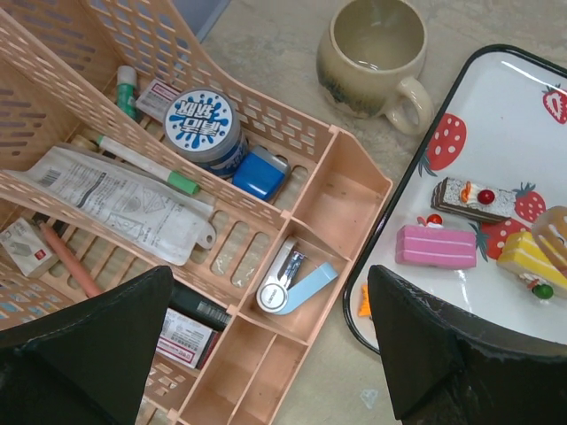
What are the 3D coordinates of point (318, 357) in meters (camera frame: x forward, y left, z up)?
(0.321, -0.028, -0.133)

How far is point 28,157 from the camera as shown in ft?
1.081

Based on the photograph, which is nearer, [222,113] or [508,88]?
[222,113]

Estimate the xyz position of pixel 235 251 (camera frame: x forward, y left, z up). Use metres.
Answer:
(0.344, 0.053, -0.036)

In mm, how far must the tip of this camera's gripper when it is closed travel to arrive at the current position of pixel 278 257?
142

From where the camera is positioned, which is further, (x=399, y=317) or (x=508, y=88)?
(x=508, y=88)

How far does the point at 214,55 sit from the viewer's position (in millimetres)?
399

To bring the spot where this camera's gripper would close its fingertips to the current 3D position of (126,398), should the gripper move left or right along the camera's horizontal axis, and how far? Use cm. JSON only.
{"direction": "left", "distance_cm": 4.2}

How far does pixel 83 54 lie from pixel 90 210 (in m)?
0.154

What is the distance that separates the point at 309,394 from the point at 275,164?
21.8 cm

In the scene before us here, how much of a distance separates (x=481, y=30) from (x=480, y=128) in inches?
5.05

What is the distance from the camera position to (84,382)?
0.273ft

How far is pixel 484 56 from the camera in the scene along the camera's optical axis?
14.79 inches

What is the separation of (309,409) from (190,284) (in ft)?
0.542

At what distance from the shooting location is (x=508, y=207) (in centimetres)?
31.0

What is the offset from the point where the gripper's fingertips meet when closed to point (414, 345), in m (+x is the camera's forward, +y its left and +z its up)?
(-0.053, -0.043, -0.011)

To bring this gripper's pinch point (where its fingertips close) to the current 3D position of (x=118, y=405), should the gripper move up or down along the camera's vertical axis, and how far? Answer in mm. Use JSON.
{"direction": "down", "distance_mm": 31}

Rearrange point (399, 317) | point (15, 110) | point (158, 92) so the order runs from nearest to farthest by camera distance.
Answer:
1. point (399, 317)
2. point (15, 110)
3. point (158, 92)

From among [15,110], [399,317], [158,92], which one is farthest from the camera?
[158,92]

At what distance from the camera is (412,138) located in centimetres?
36.7

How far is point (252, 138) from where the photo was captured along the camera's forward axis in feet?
1.202

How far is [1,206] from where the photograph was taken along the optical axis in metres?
0.328

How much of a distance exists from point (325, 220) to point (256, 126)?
0.119 meters

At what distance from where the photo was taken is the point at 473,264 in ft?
1.003

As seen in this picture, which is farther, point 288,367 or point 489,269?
point 489,269

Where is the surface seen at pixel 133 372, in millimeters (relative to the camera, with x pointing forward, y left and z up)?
(109, 50, -50)

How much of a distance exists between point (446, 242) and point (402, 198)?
62mm
